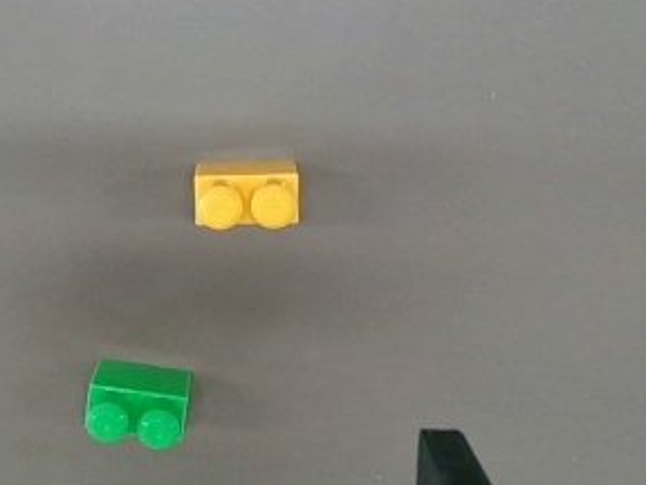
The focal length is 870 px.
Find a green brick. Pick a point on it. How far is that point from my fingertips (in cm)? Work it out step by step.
Where the fingertips would meet: at (165, 448), depth ≈ 16.4 cm
Green brick: at (135, 400), depth ≈ 53.3 cm
Forward = object depth - fingertip depth = 53.3 - 16.4 = 36.9 cm
Right of the fingertips ≈ -4.1 cm
Down from the fingertips ≈ 11.0 cm
Total distance = √(forward² + right² + down²) = √(36.9² + (-4.1)² + 11.0²) = 38.7 cm
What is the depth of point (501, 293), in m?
0.564
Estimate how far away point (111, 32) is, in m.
0.537
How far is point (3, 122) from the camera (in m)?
0.547
